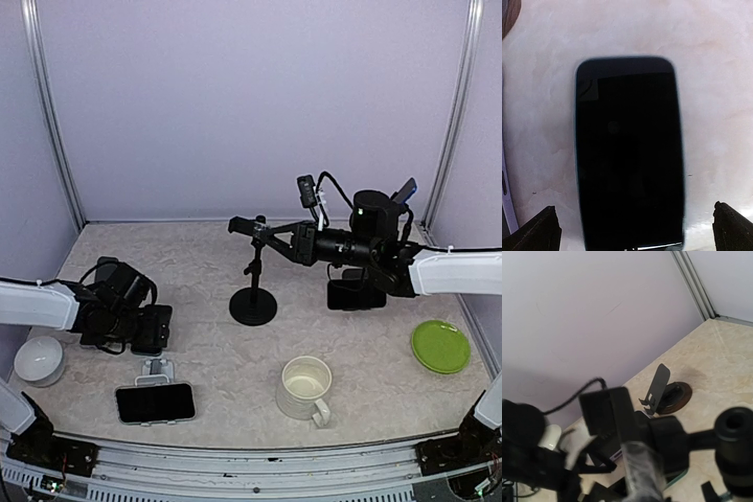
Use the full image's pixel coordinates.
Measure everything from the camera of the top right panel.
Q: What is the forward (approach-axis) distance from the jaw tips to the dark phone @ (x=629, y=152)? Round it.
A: 4 centimeters
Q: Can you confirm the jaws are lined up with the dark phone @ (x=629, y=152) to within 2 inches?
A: yes
